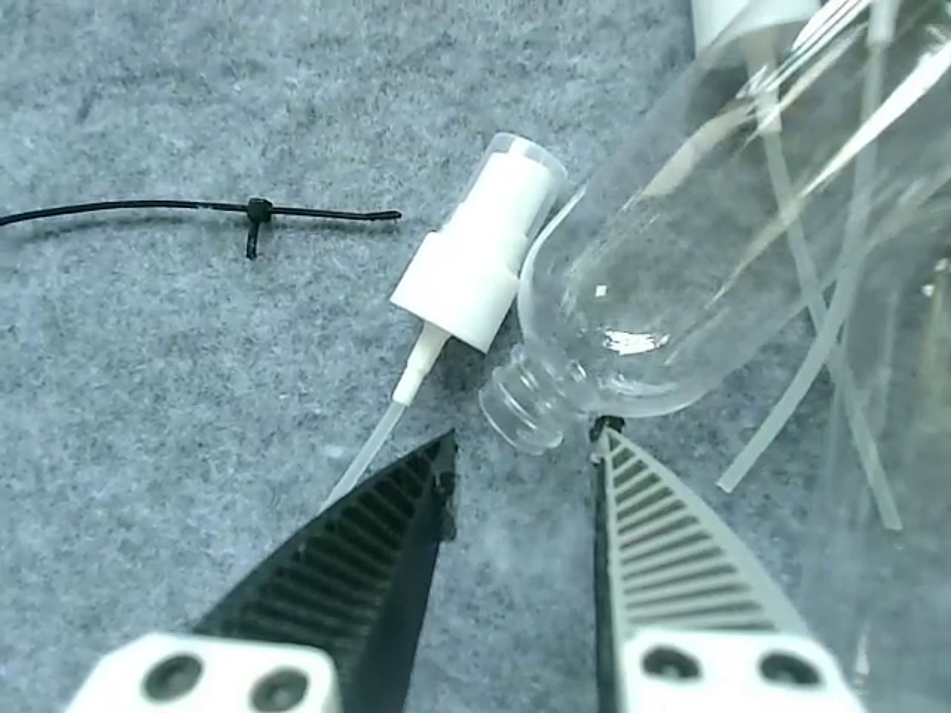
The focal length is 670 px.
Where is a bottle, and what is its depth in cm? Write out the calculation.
Position in the image: (659, 281)
Edge pixels: (507, 438), (866, 68)
Apparent span = sqrt((866 - 507)^2 + (438 - 68)^2) = 516 px
Actual span: about 9.9 cm
Depth = focal length * actual span / apparent span = 670 * 9.9 / 516 = 12.9 cm
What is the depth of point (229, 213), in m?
0.167
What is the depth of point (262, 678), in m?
0.073
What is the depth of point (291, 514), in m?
0.158
